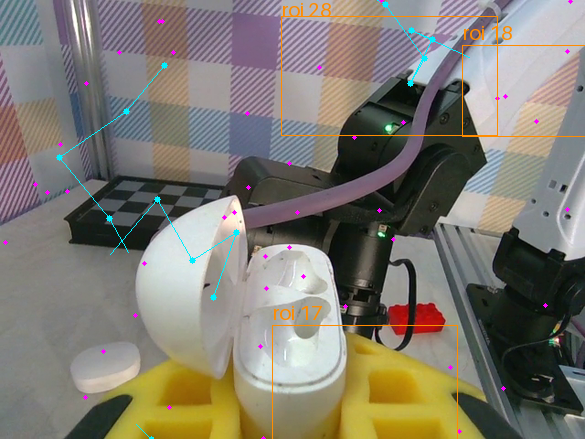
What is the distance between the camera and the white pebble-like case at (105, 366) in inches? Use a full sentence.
Looking through the camera, the white pebble-like case at (105, 366) is about 13.0 inches away.
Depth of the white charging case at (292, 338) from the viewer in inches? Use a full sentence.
Seen from the camera, the white charging case at (292, 338) lies at a depth of 2.6 inches.
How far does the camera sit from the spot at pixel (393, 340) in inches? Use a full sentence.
From where the picture was taken, the spot at pixel (393, 340) is about 16.9 inches away.
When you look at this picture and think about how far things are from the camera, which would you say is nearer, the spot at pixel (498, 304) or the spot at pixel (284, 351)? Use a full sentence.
Weighing the spot at pixel (498, 304) against the spot at pixel (284, 351) for camera distance, the nearer is the spot at pixel (284, 351).
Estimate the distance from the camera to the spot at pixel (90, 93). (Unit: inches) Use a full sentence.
The spot at pixel (90, 93) has a depth from the camera of 28.5 inches.
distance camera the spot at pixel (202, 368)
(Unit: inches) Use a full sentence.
The range from the camera to the spot at pixel (202, 368) is 2.4 inches.
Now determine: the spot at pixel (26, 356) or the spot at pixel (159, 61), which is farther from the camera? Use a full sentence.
Seen from the camera, of the spot at pixel (26, 356) and the spot at pixel (159, 61) the further one is the spot at pixel (159, 61).
